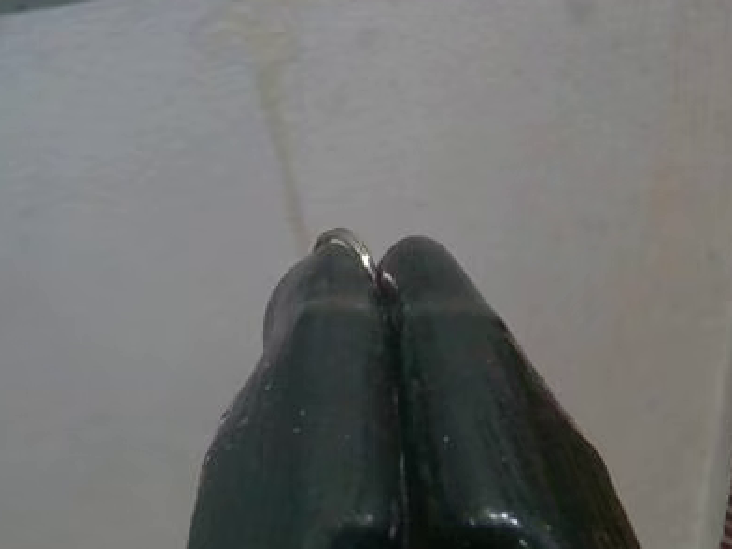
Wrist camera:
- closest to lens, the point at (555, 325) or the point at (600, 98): the point at (600, 98)
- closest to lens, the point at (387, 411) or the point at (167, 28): the point at (387, 411)
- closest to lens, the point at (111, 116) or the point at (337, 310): the point at (337, 310)
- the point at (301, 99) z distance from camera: 44 centimetres
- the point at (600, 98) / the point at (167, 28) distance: 26 centimetres
